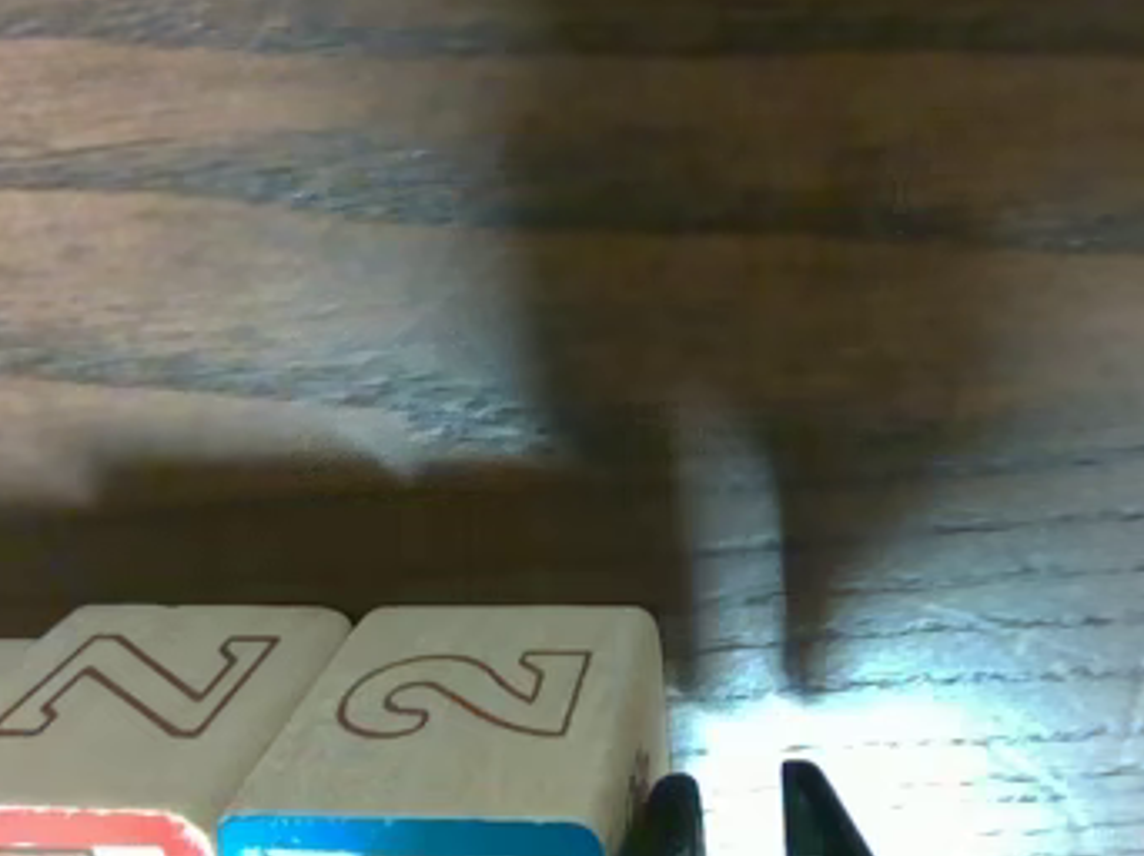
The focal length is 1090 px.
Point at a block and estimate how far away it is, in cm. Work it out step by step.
Pixel: (439, 797)
Endpoints: (222, 837), (617, 837)
Span in pixels = 617 - 222 = 395 px
Actual span ≈ 3.0 cm
Distance from the camera = focal length · actual span / span in pixels = 1090 · 3.0 / 395 = 8.3 cm
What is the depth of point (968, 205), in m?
0.09
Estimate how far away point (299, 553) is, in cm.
10.4
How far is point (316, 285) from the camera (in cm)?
9.4
